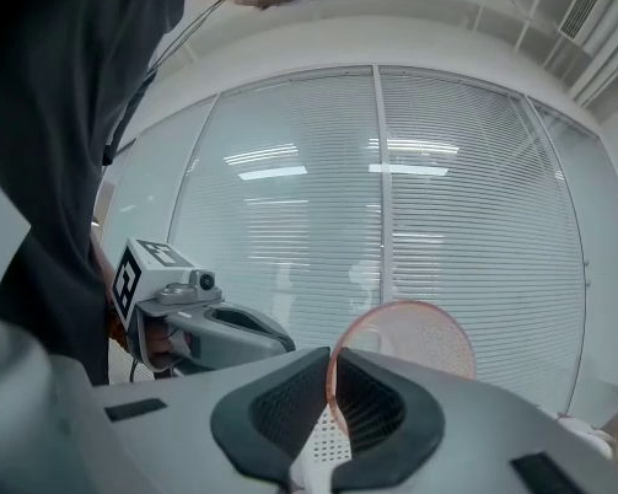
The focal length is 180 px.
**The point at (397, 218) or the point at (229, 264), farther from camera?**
the point at (229, 264)

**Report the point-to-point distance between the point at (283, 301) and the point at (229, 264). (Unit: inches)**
around 12.2 inches

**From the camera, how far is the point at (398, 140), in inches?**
around 28.5 inches

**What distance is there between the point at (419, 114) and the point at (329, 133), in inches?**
around 18.4 inches

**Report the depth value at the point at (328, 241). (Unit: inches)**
around 28.2 inches

